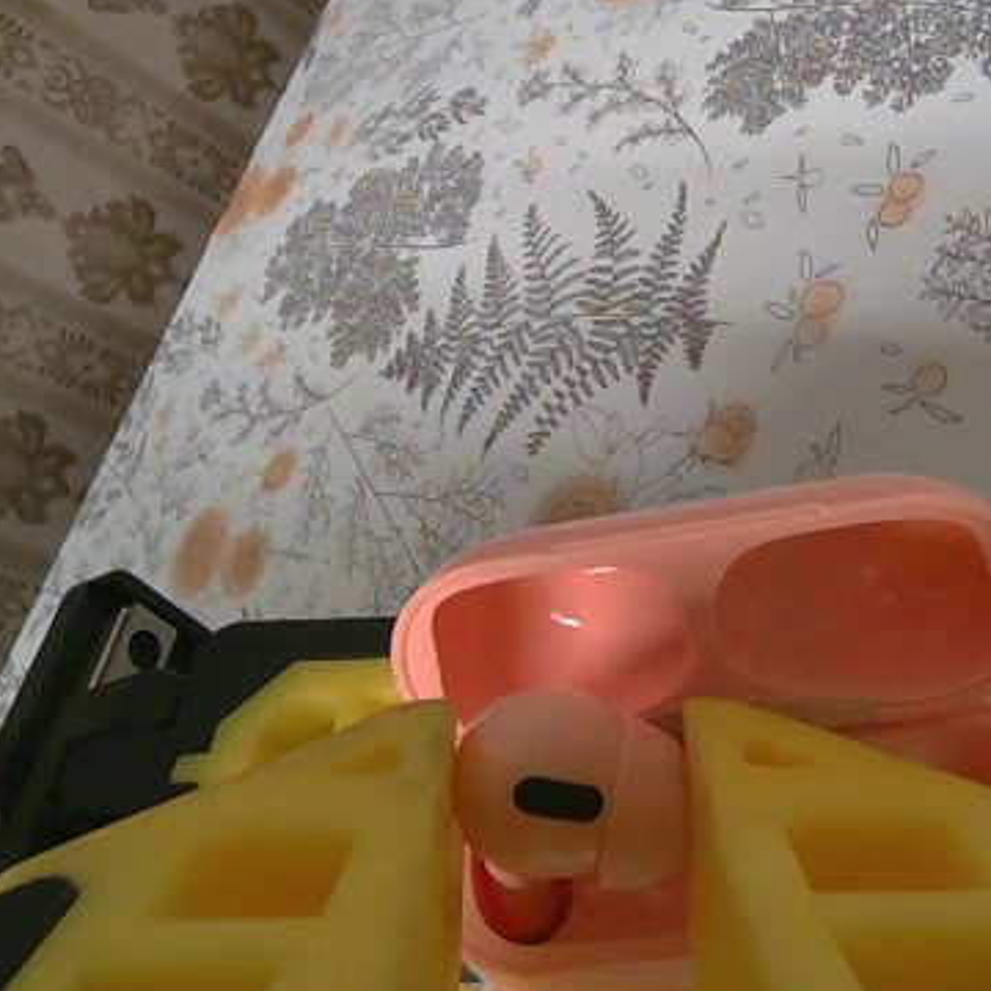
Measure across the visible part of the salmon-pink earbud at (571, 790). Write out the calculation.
Physical size ≈ 1.4 cm
Endpoints: (571, 692), (571, 876)
Apparent size = 876 - 692 = 184 px
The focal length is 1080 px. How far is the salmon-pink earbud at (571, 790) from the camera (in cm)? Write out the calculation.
Distance from the camera = focal length · physical size / apparent size = 1080 · 1.4 / 184 = 8.2 cm
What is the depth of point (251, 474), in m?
0.46
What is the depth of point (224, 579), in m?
0.44
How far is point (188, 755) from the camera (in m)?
0.13
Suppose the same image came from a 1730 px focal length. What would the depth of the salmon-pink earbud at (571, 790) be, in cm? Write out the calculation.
Distance from the camera = focal length · physical size / apparent size = 1730 · 1.4 / 184 = 13.2 cm
